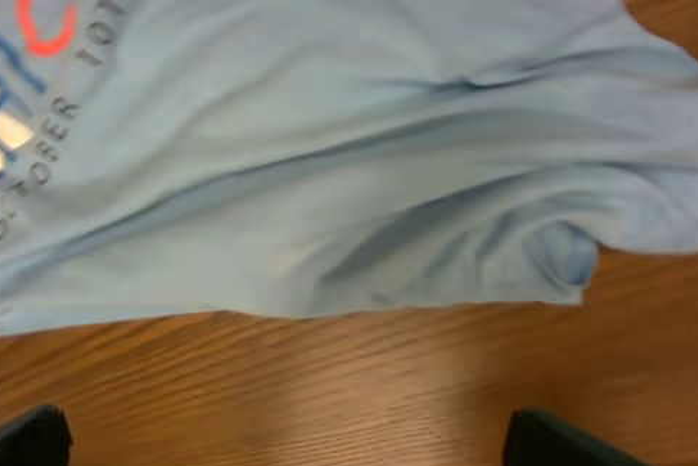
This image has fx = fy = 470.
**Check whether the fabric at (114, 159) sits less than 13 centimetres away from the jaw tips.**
no

